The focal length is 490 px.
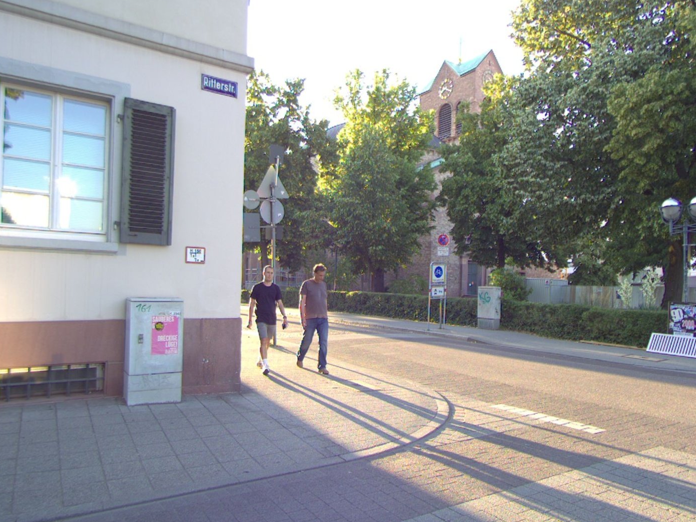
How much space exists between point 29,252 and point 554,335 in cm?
1393

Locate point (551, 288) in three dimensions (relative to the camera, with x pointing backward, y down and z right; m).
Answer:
(-49.11, 2.66, 20.05)

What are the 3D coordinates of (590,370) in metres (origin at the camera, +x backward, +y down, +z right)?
(-8.70, 1.86, 4.26)

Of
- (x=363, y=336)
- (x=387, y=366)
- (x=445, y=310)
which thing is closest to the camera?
(x=387, y=366)

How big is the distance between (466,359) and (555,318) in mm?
6868

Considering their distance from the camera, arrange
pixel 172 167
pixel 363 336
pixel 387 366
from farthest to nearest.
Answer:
pixel 363 336
pixel 387 366
pixel 172 167

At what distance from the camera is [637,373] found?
346 inches

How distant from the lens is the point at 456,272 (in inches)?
2537

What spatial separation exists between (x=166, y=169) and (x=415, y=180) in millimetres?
43336

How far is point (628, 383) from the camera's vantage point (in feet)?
25.1

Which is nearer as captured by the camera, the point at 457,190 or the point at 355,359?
the point at 355,359

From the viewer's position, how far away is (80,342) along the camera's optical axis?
17.7 feet

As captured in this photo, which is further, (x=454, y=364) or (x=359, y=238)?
(x=359, y=238)

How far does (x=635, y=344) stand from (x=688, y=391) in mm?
6767

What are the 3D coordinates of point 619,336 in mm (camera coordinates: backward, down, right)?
(-13773, 2009, 7517)

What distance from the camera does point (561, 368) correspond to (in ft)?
29.5

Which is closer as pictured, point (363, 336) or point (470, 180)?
point (363, 336)

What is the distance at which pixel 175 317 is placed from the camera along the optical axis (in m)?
5.63

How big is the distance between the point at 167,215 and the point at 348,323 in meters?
12.5

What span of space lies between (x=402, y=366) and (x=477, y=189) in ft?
106

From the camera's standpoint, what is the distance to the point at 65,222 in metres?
5.82

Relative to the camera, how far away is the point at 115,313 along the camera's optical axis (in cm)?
561

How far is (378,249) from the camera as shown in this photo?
2398 cm
